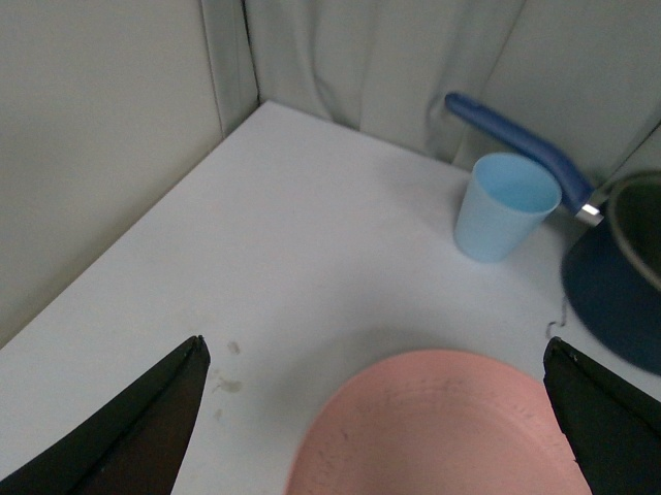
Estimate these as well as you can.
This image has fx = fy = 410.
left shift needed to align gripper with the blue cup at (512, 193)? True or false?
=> false
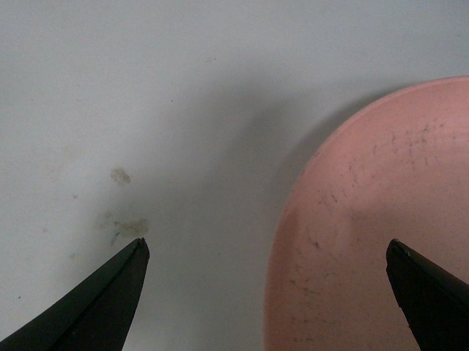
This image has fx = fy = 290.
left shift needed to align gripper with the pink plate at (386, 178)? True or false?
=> false
